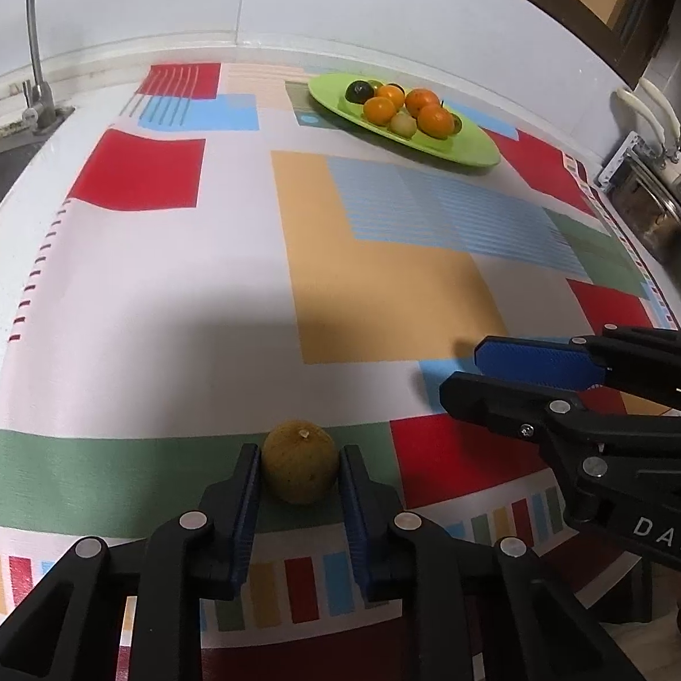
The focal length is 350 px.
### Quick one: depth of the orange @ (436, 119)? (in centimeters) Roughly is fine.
28 cm

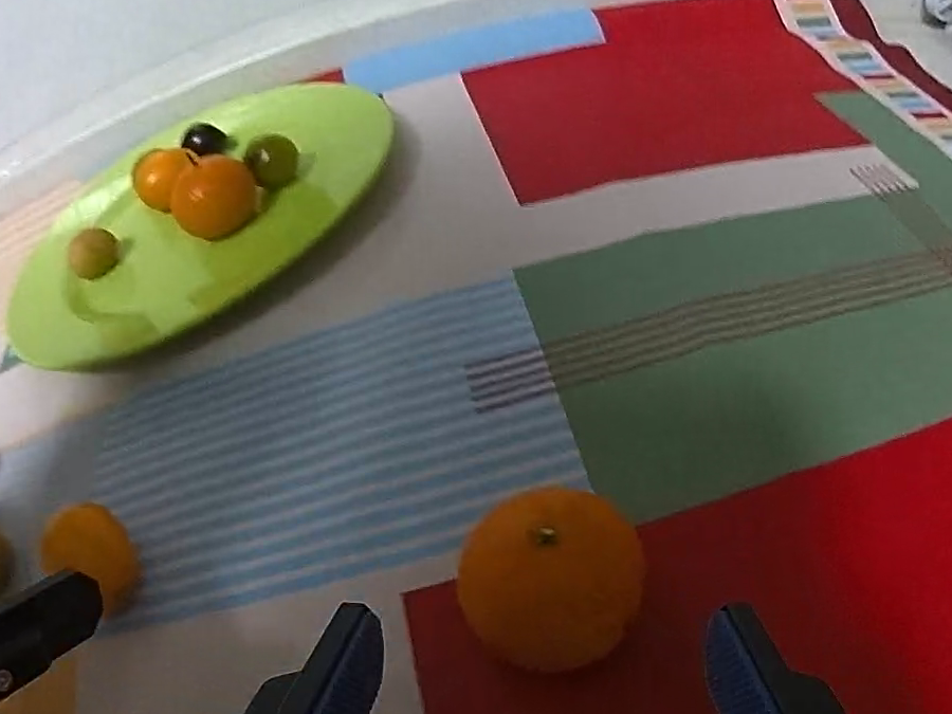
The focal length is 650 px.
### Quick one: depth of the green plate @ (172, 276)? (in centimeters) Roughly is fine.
25 cm

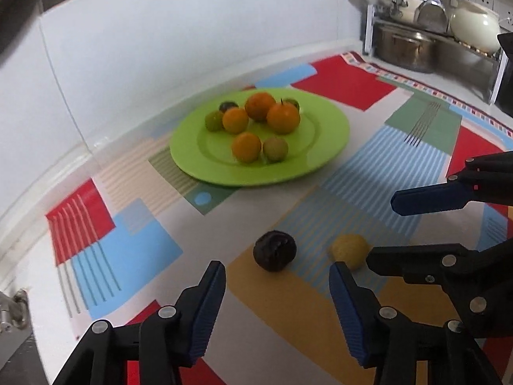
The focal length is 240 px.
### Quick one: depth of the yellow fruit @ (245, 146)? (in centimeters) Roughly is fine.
24 cm

